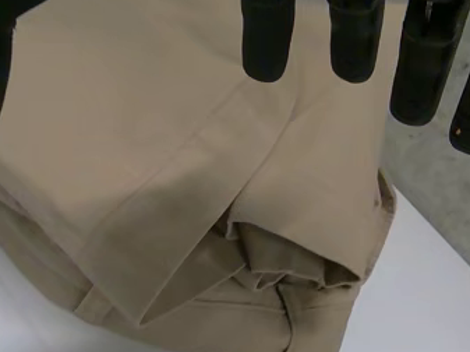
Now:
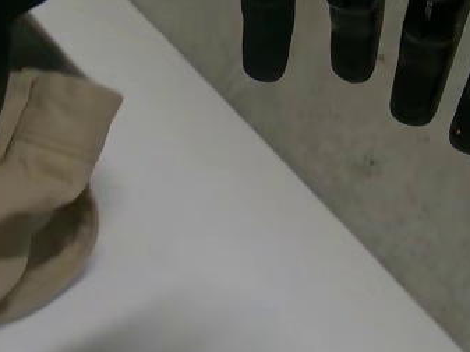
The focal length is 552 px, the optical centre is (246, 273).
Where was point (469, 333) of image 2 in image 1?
out of view
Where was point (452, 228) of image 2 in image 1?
out of view
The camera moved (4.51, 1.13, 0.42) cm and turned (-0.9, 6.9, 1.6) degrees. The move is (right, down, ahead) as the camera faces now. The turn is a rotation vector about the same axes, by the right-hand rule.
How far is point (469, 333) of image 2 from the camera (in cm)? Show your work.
Match in image 1: out of view, so can't triangulate
Estimated depth ≈ 65.1 cm
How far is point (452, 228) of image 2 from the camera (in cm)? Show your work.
Match in image 1: out of view, so can't triangulate
Estimated depth ≈ 63.0 cm
